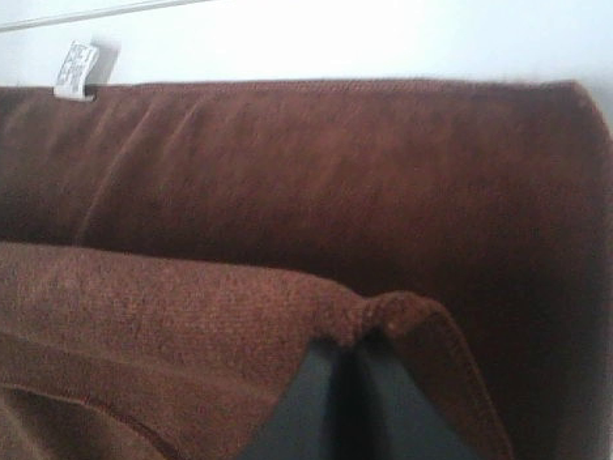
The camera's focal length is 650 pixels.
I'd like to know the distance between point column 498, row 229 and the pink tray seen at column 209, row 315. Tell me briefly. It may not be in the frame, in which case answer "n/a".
n/a

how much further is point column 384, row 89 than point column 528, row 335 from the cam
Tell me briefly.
Point column 384, row 89 sits deeper in the scene than point column 528, row 335, by 4.0 centimeters.

